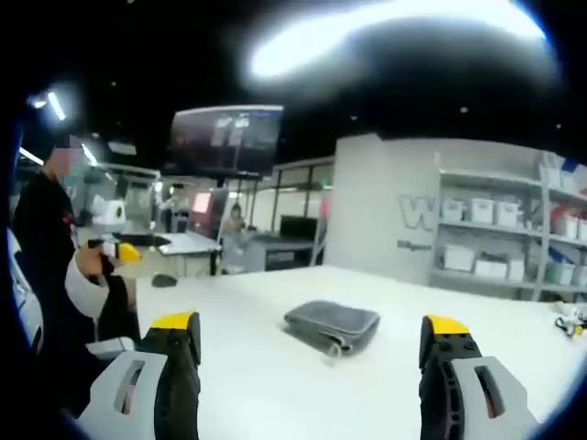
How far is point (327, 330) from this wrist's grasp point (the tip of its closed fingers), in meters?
0.288

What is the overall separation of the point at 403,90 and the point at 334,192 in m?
1.991

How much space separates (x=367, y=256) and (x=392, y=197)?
971mm

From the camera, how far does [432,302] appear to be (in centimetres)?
69.6

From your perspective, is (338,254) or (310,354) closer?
(310,354)

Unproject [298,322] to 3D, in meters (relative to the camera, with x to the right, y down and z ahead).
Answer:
(-0.018, 0.216, 0.409)

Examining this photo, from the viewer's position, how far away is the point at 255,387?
8.74 inches

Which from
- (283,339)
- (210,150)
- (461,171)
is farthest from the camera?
(461,171)

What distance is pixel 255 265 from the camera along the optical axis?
252.4 cm

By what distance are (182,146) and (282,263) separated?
7.158 feet

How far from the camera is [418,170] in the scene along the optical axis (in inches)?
95.93

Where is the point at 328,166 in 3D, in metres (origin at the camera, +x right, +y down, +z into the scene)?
(0.489, -1.341, 4.081)

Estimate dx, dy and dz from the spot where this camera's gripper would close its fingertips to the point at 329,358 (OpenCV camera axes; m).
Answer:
(0.036, 0.213, 0.203)

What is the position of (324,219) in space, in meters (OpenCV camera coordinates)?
(0.282, -0.131, 3.065)

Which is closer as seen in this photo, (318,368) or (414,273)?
(318,368)

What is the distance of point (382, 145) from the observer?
9.149ft

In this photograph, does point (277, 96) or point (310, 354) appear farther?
point (277, 96)

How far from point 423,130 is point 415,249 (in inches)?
70.08

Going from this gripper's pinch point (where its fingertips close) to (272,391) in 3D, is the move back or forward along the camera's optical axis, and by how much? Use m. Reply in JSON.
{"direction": "forward", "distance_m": 0.091}

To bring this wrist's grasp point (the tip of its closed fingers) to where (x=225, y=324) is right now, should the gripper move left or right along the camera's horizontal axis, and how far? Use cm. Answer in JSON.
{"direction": "left", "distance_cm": 20.8}

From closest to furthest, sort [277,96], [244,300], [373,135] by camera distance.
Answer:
[244,300] → [277,96] → [373,135]

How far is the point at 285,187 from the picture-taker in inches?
188.32

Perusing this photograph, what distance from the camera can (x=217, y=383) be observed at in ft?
0.678

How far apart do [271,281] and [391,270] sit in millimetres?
2296

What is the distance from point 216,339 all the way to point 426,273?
270.8 cm

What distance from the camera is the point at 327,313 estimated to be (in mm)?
443

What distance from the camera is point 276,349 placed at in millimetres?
344
